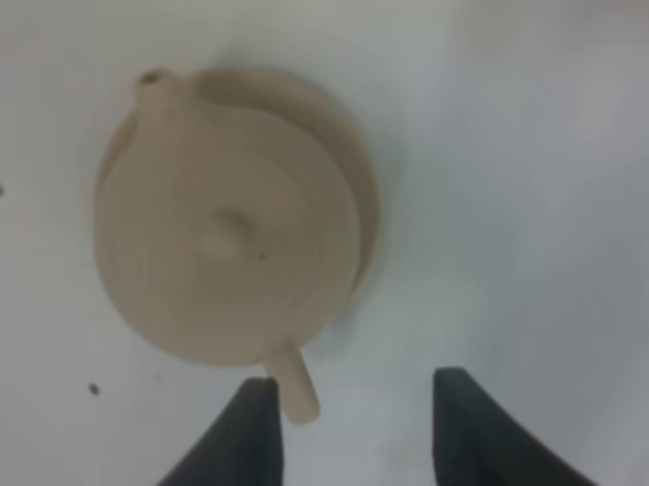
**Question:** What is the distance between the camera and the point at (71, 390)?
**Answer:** 249 millimetres

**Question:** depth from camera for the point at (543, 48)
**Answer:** 268 millimetres

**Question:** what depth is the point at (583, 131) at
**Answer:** 274 millimetres

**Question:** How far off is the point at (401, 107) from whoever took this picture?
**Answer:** 263 millimetres

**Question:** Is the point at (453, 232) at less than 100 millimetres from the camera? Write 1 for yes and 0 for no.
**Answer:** 0

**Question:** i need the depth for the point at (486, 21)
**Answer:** 264 millimetres

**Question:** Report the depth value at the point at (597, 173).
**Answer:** 276 millimetres

